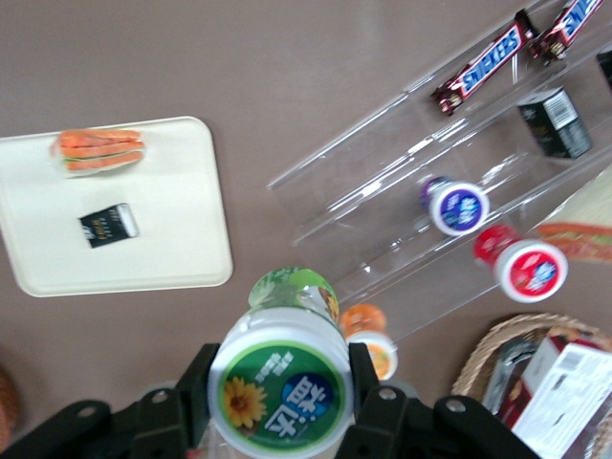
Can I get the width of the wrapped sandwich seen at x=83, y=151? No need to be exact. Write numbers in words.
Six centimetres.
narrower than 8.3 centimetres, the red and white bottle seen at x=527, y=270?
Yep.
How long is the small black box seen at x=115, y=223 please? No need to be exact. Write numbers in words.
Eight centimetres.
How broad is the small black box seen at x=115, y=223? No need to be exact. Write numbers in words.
Five centimetres.
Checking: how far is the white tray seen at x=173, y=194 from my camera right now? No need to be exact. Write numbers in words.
Fifty-seven centimetres.
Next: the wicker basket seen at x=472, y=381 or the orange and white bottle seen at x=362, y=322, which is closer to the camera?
The orange and white bottle.
